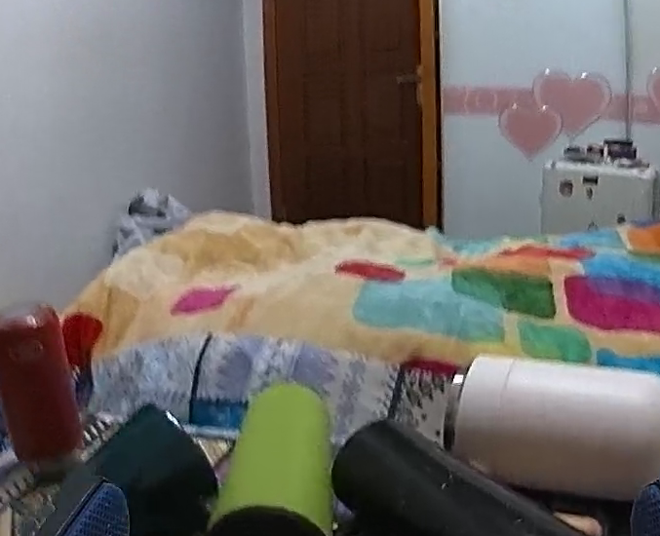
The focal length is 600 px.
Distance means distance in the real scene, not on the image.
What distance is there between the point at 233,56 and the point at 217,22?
20.7 cm

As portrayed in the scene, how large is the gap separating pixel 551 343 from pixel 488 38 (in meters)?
1.667

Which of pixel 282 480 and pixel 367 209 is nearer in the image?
pixel 282 480

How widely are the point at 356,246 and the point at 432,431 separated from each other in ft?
1.579

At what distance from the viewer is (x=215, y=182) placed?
2.710 metres

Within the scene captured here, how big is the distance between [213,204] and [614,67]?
1.778 m

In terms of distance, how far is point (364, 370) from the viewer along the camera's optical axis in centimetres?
63.5

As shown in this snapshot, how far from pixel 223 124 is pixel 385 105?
761 mm

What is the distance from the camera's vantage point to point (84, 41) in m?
1.783

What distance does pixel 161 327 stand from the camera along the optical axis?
76.5 cm

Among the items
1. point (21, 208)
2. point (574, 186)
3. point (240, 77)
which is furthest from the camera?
point (240, 77)

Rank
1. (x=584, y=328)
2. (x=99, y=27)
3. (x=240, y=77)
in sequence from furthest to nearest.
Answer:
(x=240, y=77), (x=99, y=27), (x=584, y=328)

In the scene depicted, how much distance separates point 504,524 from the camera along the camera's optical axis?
0.241m

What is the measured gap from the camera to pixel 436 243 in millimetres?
1181

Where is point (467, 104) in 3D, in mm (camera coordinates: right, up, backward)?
(491, 602, -2112)

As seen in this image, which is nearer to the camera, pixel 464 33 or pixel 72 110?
pixel 72 110

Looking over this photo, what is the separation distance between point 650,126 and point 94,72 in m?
1.924

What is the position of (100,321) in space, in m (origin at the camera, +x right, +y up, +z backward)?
(-0.341, -0.074, -0.850)

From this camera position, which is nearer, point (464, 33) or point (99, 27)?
point (99, 27)

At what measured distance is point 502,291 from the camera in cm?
78.5

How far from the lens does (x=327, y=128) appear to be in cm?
290.9

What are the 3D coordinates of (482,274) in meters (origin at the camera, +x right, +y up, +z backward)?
(0.211, -0.007, -0.823)

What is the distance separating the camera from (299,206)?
3.064m
